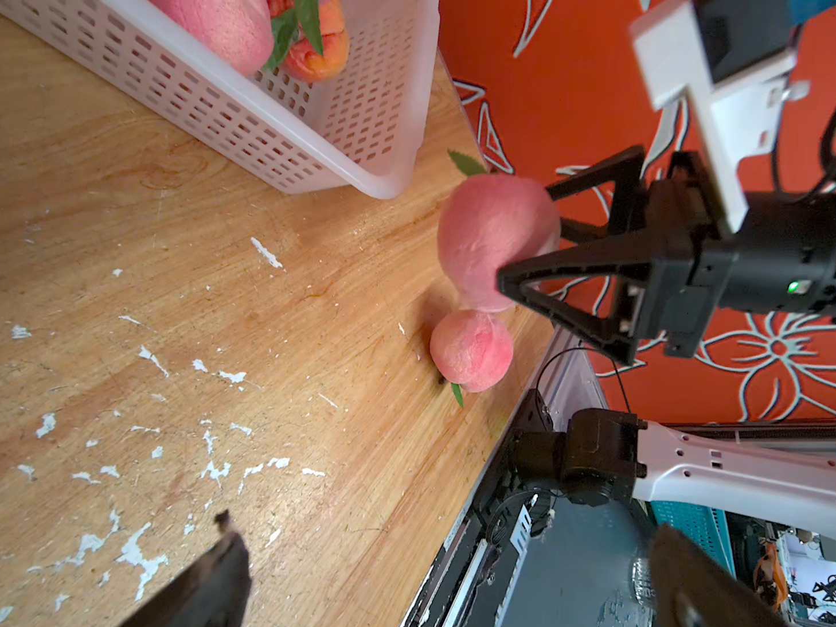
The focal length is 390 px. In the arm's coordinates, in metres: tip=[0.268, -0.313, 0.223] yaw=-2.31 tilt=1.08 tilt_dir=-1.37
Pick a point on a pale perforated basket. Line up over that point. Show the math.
Pale perforated basket: pixel (314, 137)
Spot straight below the gripper: (181, 505)
Gap right in the picture ≈ 0.001 m
Gap up in the picture ≈ 0.180 m
Picture right, in the arm's axes = (cos(yaw), sin(yaw)) = (cos(-2.31), sin(-2.31)) = (-0.674, -0.739)
Picture up, in the arm's axes = (-sin(yaw), cos(yaw)) = (0.739, -0.674)
Move = gap right × picture right + gap up × picture up = 0.001 × (-0.674, -0.739) + 0.180 × (0.739, -0.674) = (0.132, -0.122) m
Goal = tip + move = (0.268, -0.313) + (0.132, -0.122) = (0.400, -0.435) m
Distance to move = √(0.132² + (-0.122)²) = 0.180 m
Lined up before the move (within 0.02 m)? 0.180 ≥ 0.02, so no
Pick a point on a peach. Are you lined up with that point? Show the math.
Peach: pixel (471, 338)
Spot straight below the gripper: (181, 505)
Gap right in the picture ≈ 0.198 m
Gap up in the picture ≈ 0.127 m
Picture right, in the arm's axes = (cos(yaw), sin(yaw)) = (cos(-2.31), sin(-2.31)) = (-0.674, -0.739)
Picture up, in the arm's axes = (-sin(yaw), cos(yaw)) = (0.739, -0.674)
Move = gap right × picture right + gap up × picture up = 0.198 × (-0.674, -0.739) + 0.127 × (0.739, -0.674) = (-0.040, -0.232) m
Goal = tip + move = (0.268, -0.313) + (-0.040, -0.232) = (0.228, -0.545) m
Distance to move = √((-0.040)² + (-0.232)²) = 0.235 m
Lined up (within 0.02 m)? 0.235 ≥ 0.02, so no
